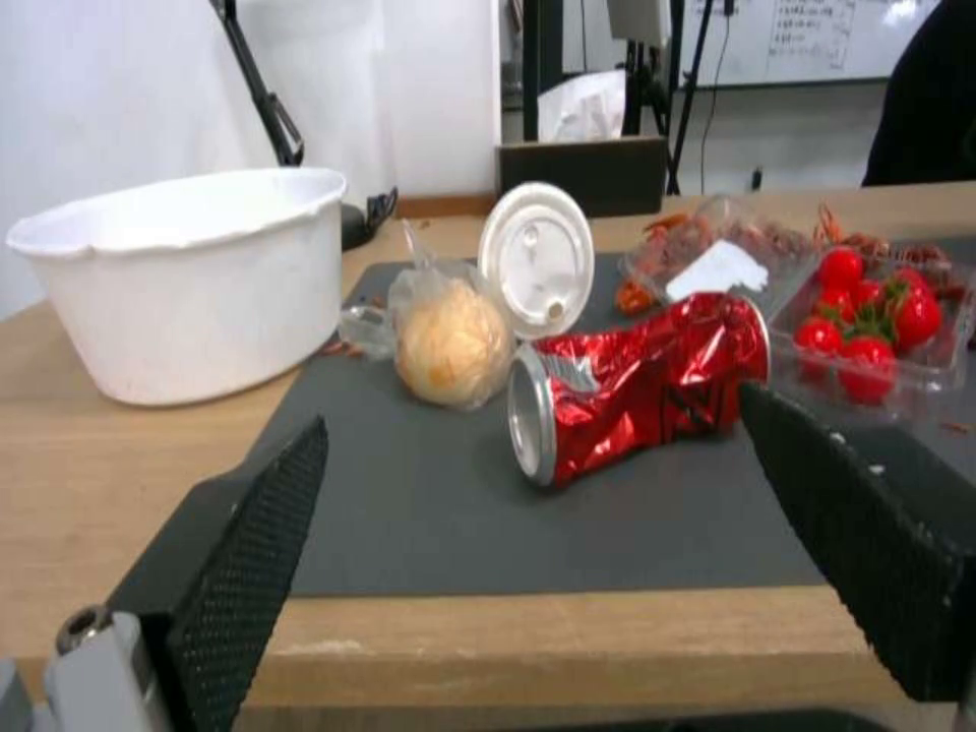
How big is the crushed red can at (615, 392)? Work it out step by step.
Physical size: about 14.0 cm
Endpoints: (509, 424), (769, 347)
Size in the image = sqrt((769 - 509)^2 + (424 - 347)^2) = 271 px
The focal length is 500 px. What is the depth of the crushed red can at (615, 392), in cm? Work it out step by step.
Distance = focal length * physical size / size in the image = 500 * 14.0 / 271 = 25.8 cm
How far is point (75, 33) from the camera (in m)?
0.689
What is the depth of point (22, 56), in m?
0.697
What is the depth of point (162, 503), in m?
0.271
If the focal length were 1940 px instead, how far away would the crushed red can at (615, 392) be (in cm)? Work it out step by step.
Distance = focal length * physical size / size in the image = 1940 * 14.0 / 271 = 100.2 cm
